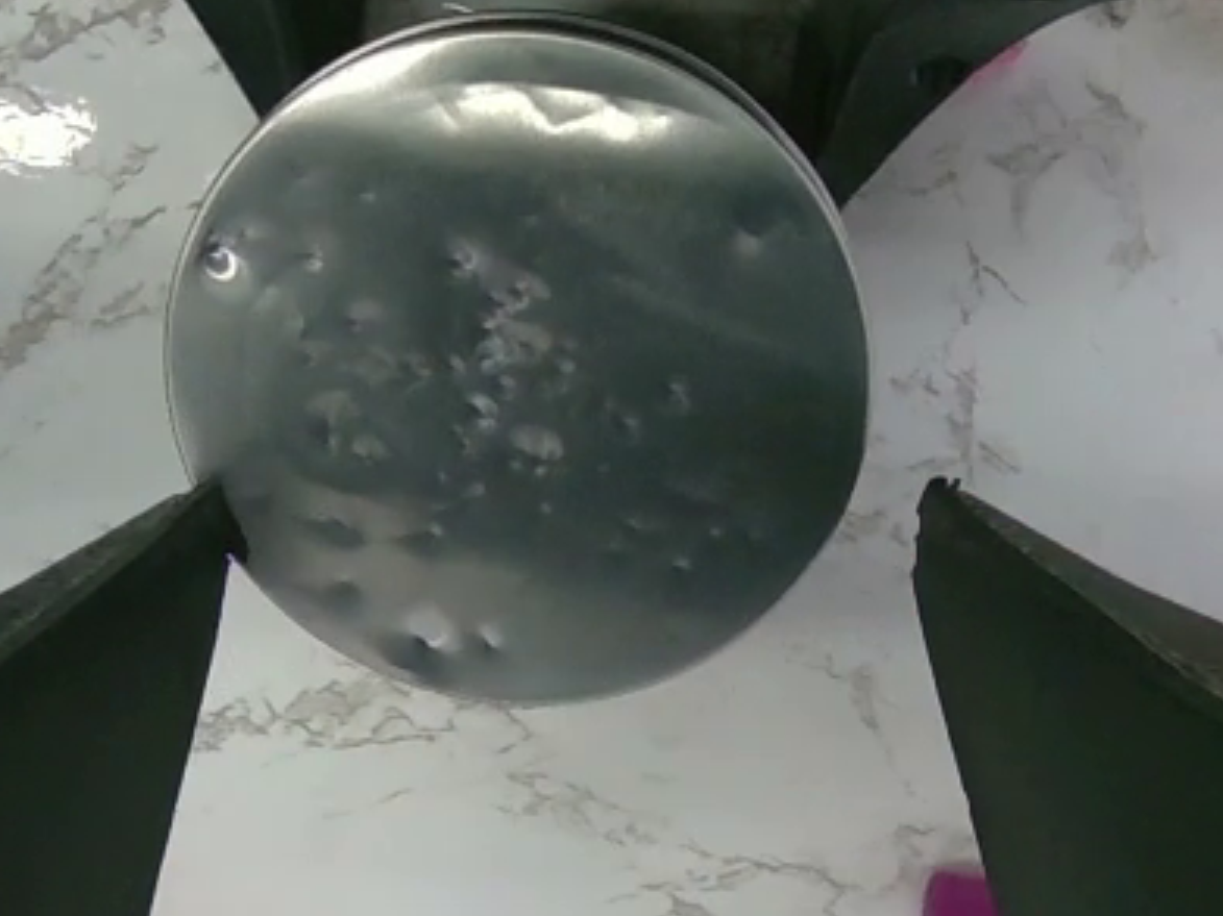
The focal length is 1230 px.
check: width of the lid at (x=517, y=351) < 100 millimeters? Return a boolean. true
